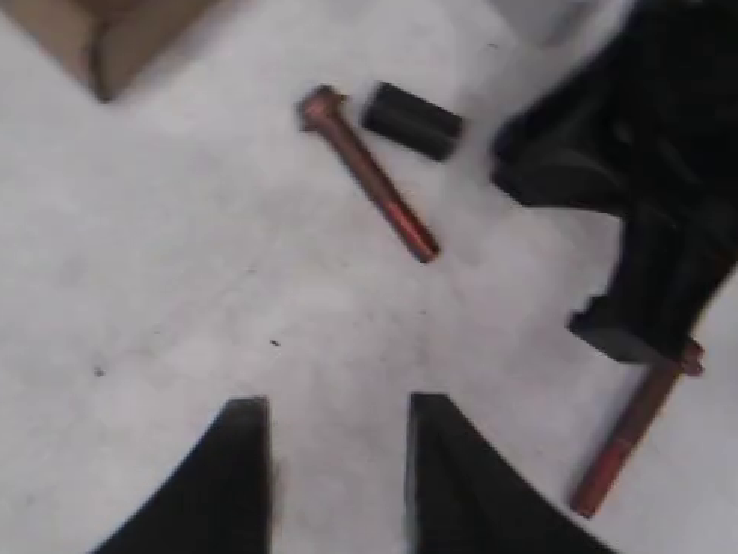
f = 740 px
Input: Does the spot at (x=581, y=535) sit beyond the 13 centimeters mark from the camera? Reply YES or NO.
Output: NO.
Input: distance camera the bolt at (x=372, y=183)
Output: 26.7 centimeters from the camera.
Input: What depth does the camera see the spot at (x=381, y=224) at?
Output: It's about 26.8 centimeters away.
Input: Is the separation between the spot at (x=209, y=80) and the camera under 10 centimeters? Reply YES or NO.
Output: NO.
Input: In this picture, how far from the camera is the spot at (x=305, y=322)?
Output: I'd estimate 25.5 centimeters.
